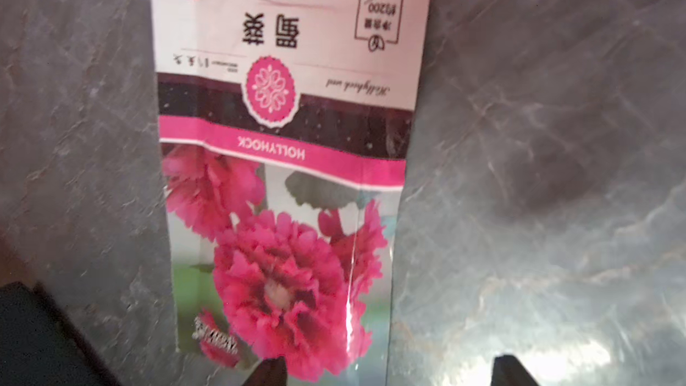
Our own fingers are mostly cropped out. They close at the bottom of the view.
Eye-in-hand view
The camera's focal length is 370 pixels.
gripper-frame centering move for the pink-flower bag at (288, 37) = left 3.5cm; up 6.8cm
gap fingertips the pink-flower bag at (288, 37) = 10.8cm
